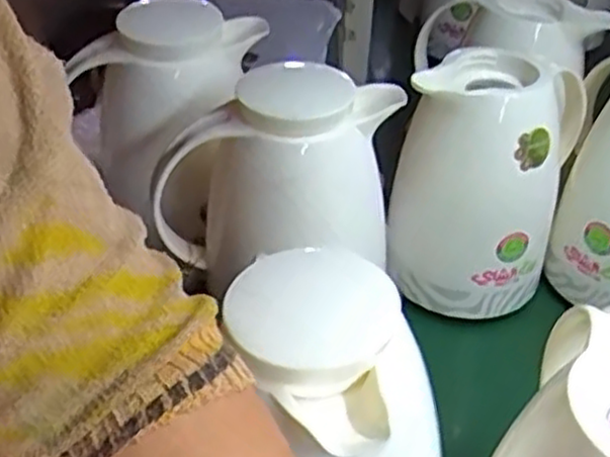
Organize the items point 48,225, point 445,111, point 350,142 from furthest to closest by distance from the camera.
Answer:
point 445,111
point 350,142
point 48,225

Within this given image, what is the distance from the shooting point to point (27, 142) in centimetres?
24.2

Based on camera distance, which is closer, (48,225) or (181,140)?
(48,225)

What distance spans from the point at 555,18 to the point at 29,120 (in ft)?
2.100

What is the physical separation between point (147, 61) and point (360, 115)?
0.228 metres

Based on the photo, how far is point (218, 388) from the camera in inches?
10.74

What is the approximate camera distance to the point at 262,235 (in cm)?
58.9

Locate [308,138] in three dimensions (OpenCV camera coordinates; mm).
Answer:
(2, -65, 555)

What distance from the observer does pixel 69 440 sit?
257mm

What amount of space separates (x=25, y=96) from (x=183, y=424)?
118 mm

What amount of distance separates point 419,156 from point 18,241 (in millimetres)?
522

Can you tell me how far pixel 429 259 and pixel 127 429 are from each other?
20.06 inches

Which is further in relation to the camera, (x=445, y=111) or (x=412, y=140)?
(x=412, y=140)

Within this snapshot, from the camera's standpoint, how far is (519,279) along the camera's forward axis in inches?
28.21

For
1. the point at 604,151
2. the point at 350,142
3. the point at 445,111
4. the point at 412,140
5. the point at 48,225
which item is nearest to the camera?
the point at 48,225

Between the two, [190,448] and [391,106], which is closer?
[190,448]

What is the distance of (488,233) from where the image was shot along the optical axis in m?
0.691

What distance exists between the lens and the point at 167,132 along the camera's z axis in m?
0.683

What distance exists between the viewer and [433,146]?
68.5cm

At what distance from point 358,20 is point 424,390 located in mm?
496

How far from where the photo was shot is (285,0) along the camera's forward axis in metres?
1.356

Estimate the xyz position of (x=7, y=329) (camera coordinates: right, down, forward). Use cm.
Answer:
(-9.0, 3.0, 23.8)

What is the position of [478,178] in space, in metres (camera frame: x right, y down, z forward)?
(0.154, -0.044, 0.684)
